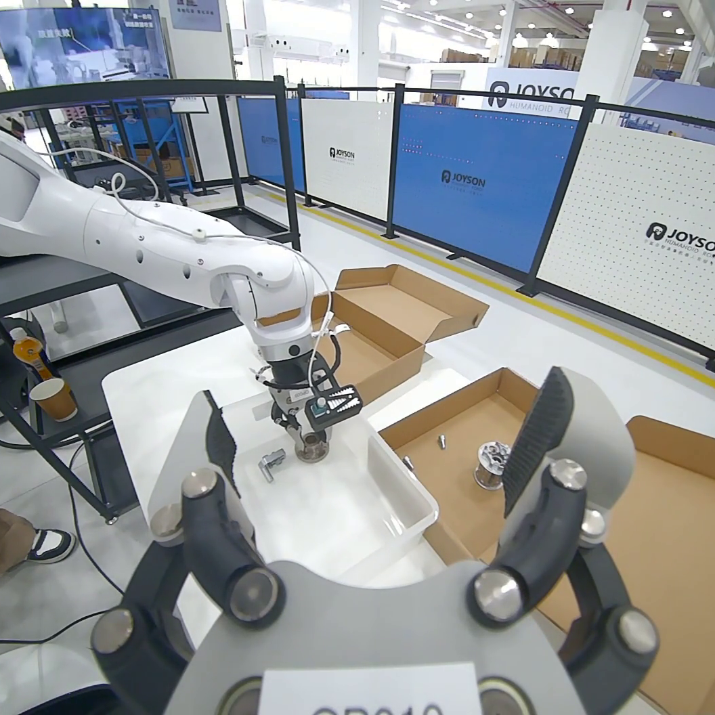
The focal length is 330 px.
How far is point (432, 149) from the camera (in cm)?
223.5
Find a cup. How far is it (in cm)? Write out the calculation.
Location: (53, 395)
Edge pixels: (40, 383), (73, 416)
Span in the image = sqrt((73 - 40)^2 + (416 - 383)^2) = 47 px
Physical span ≈ 10.8 cm
Distance from the camera = focal length * physical span / span in the image = 330 * 10.8 / 47 = 75.8 cm
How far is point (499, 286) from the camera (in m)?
2.187
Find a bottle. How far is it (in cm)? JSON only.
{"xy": [30, 353], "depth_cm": 72.6}
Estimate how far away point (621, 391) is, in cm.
144.3
